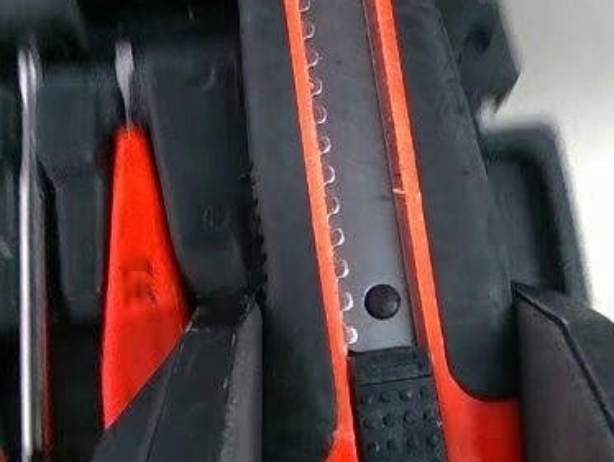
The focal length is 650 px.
<question>Based on this photo, what's the distance between the orange-black utility knife seen at (363, 206) and the spot at pixel (378, 244)? Use a full sentence.</question>
<answer>The segment joining the orange-black utility knife seen at (363, 206) and the spot at pixel (378, 244) has a length of 0.007 metres.</answer>
<question>depth check: the orange-black utility knife seen at (363, 206) beyond the spot at pixel (87, 180)? (Y/N)</question>
<answer>N</answer>
<question>Compare the spot at pixel (378, 244) with the spot at pixel (140, 74): which one is closer to the camera? Use a full sentence.</question>
<answer>Of the spot at pixel (378, 244) and the spot at pixel (140, 74), the shallower in depth is the spot at pixel (378, 244).</answer>
<question>how far away is the spot at pixel (140, 74) from the spot at pixel (87, 180)
Use a full sentence.</question>
<answer>Going straight from the spot at pixel (87, 180) to the spot at pixel (140, 74) covers 0.023 metres.</answer>
<question>Could you tell me how far apart the spot at pixel (445, 244) and the spot at pixel (554, 257) really are? Use a full sentence.</question>
<answer>The distance of the spot at pixel (445, 244) from the spot at pixel (554, 257) is about 0.018 metres.</answer>
<question>Range to the spot at pixel (375, 346)? Use a full sentence.</question>
<answer>Looking through the camera, the spot at pixel (375, 346) is about 0.097 metres away.</answer>
<question>How far would I have to move to get from the spot at pixel (375, 346) to the spot at pixel (417, 401) in a straight line? Use a full sentence.</question>
<answer>The 3D distance between the spot at pixel (375, 346) and the spot at pixel (417, 401) comes to 0.011 metres.</answer>
